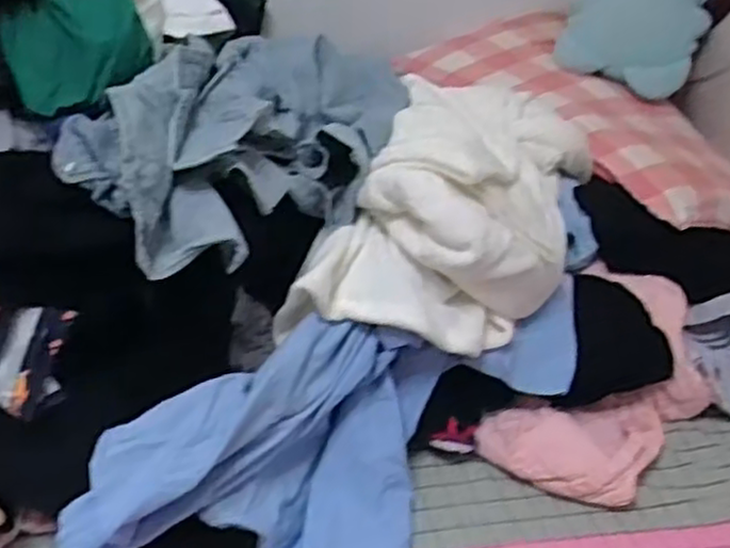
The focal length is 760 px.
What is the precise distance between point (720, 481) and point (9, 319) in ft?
2.752

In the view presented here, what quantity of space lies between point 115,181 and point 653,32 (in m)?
1.178

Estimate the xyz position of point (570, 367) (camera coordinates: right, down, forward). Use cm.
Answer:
(24.9, 11.3, 91.9)

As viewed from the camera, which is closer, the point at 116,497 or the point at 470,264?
the point at 116,497

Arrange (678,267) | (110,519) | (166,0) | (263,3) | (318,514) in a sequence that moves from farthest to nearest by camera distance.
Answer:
(263,3)
(678,267)
(166,0)
(318,514)
(110,519)

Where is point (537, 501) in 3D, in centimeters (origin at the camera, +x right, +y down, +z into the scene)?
(20.2, 26.6, 88.6)

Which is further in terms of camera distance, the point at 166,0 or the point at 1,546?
the point at 166,0

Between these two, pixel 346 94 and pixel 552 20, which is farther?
pixel 552 20

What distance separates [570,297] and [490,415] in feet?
0.599

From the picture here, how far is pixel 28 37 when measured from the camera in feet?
2.432

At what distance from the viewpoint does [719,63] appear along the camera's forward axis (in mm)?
1471

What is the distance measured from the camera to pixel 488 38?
1.532 m

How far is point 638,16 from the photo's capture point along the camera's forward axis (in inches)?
59.22

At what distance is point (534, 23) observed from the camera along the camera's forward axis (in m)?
1.537

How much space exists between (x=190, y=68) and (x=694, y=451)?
78.0 centimetres

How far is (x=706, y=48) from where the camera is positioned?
150.0 centimetres

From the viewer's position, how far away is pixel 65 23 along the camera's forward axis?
741mm

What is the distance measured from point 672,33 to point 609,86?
183 mm

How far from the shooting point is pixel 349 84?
1028 millimetres

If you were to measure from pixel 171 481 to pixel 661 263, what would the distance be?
76.8cm

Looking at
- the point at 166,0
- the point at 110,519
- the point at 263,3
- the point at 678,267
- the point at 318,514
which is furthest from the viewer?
the point at 263,3

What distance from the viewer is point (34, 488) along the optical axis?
31.84 inches

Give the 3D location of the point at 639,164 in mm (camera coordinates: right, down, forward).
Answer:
(417, -166, 1151)
